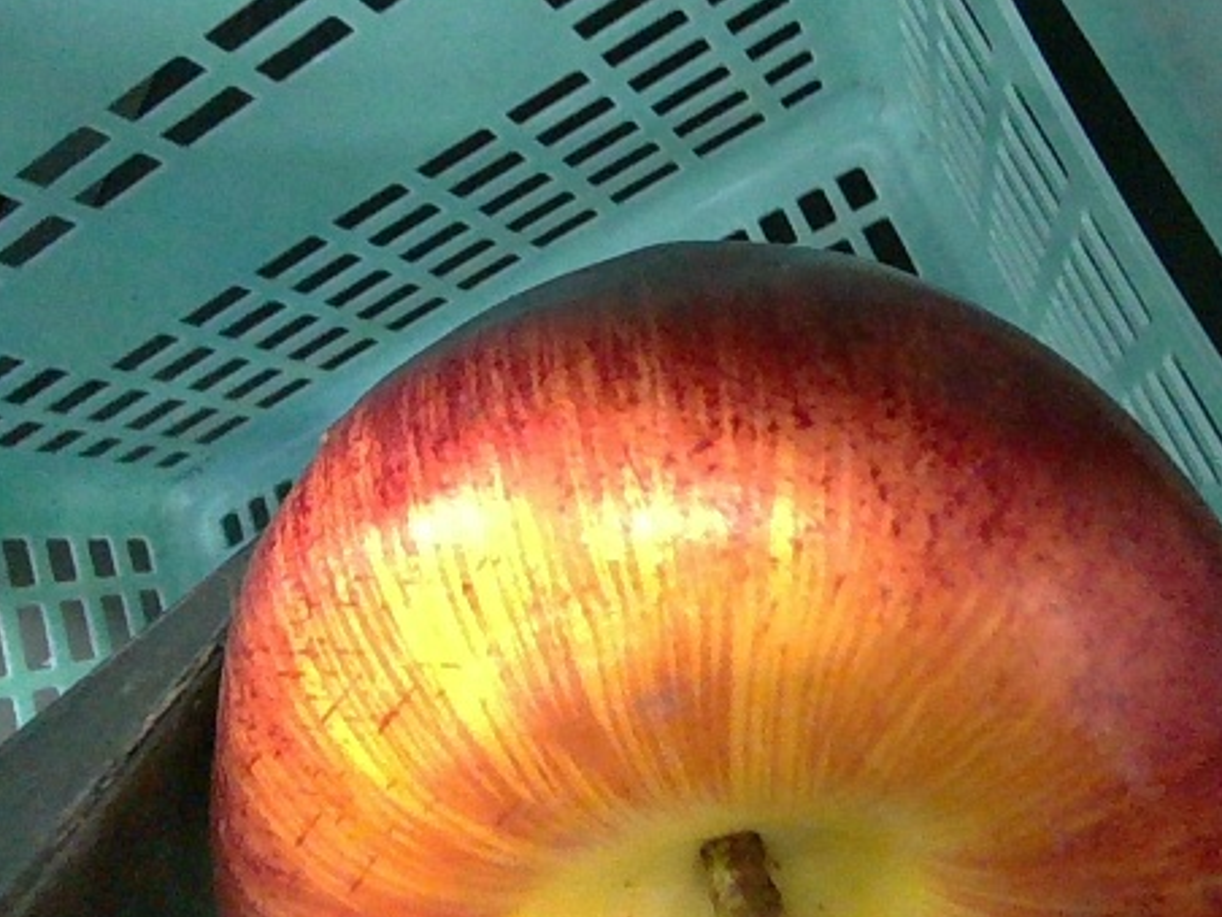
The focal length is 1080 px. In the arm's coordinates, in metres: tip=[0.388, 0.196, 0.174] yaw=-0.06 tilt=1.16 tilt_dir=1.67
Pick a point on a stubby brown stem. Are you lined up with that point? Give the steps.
Stubby brown stem: pixel (736, 896)
Going straight down, the gripper lands at: (725, 565)
Error right in the image ≈ 0.006 m
Error up in the image ≈ -0.030 m
Image right, in the arm's axes = (cos(yaw), sin(yaw)) = (cos(-0.06), sin(-0.06)) = (0.998, -0.060)
Image up, in the arm's axes = (-sin(yaw), cos(yaw)) = (0.060, 0.998)
Move = error right * image right + error up * image up = 0.006 * (0.998, -0.060) + (-0.030) * (0.060, 0.998) = (0.004, -0.030) m
Goal = tip + move = (0.388, 0.196) + (0.004, -0.030) = (0.392, 0.166) m
Distance to move = sqrt(0.004^2 + (-0.030)^2) = 0.030 m
Lined up (within 0.02 m)? 0.030 >= 0.02, so no
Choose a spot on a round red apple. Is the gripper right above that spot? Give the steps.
Round red apple: pixel (763, 666)
Going straight down, the gripper lands at: (725, 565)
Error right in the image ≈ 0.011 m
Error up in the image ≈ -0.020 m
Image right, in the arm's axes = (cos(yaw), sin(yaw)) = (cos(-0.06), sin(-0.06)) = (0.998, -0.060)
Image up, in the arm's axes = (-sin(yaw), cos(yaw)) = (0.060, 0.998)
Move = error right * image right + error up * image up = 0.011 * (0.998, -0.060) + (-0.020) * (0.060, 0.998) = (0.010, -0.021) m
Goal = tip + move = (0.388, 0.196) + (0.010, -0.021) = (0.398, 0.175) m
Distance to move = sqrt(0.010^2 + (-0.021)^2) = 0.023 m
Lined up (within 0.02 m)? 0.023 >= 0.02, so no
